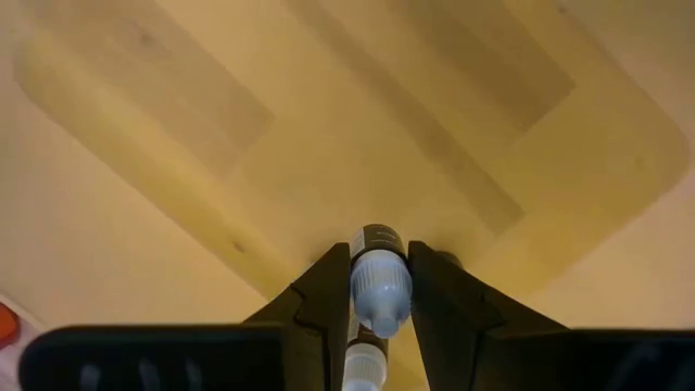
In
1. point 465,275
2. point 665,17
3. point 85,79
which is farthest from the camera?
point 85,79

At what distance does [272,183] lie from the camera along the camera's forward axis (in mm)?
150

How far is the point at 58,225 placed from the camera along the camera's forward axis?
0.169 m

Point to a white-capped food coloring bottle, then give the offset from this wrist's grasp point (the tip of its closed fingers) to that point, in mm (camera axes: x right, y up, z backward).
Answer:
(379, 285), offset (-3, -3, 21)

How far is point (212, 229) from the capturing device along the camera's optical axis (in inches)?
6.27

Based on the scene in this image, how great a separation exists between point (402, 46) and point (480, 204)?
69 mm

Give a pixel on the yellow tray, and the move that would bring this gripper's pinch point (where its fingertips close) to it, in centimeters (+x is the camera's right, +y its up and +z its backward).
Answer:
(325, 141), offset (-2.0, 4.2, -3.2)

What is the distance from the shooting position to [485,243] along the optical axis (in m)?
0.146

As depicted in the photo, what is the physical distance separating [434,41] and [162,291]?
0.549ft

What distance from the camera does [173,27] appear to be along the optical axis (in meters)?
0.136

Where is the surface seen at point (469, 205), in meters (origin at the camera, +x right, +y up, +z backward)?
(0.048, -0.003, -0.142)

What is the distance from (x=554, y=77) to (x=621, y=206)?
0.189ft

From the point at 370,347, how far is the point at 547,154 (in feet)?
0.331

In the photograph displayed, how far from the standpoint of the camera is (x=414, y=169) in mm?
141

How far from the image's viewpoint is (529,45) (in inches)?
4.87

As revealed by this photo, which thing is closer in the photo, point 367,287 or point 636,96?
point 367,287

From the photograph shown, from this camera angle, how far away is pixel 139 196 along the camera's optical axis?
15.9cm

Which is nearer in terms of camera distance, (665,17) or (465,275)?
(465,275)

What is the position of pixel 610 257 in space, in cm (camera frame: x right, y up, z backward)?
(10.6, -2.4, -14.2)
